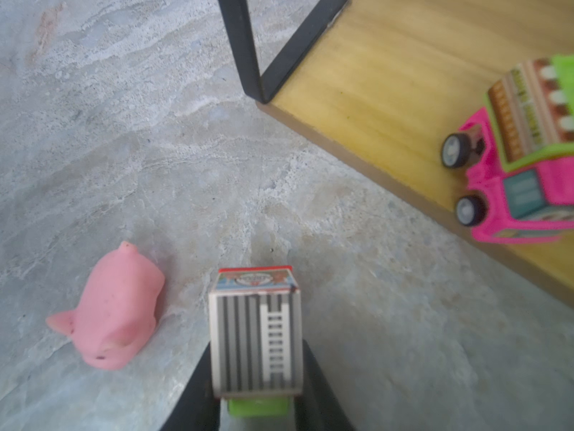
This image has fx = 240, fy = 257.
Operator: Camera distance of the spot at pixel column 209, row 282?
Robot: 0.11 m
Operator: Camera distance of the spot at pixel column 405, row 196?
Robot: 0.12 m
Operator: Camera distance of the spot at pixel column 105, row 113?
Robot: 0.14 m
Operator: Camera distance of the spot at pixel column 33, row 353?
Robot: 0.11 m
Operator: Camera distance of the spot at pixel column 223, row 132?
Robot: 0.13 m
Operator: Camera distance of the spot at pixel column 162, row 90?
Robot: 0.14 m
